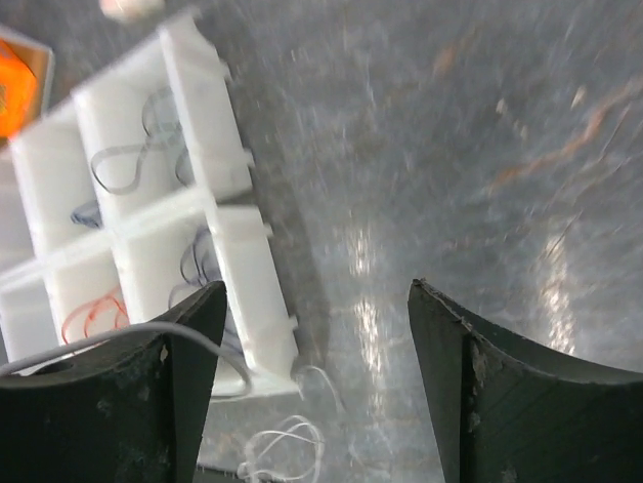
Am I right that pixel (579, 109) is closer to the camera than pixel (457, 384), or not? (yes/no)
Answer:
No
Please tell me whether pixel (158, 234) or pixel (541, 240) is farther from the camera.
Answer:
Pixel (158, 234)
how far away is pixel (194, 9) from the camera in this shot
I need it in inches. Write numbers in words.
Answer:
Sixteen inches
I want to know how far pixel (254, 430) is from the camera. I need it in inches. Write numbers in words.
Answer:
Sixteen inches
Give the depth of pixel (198, 189) relative to the camera. I need it in inches. Write numbers in words.
Answer:
Thirteen inches
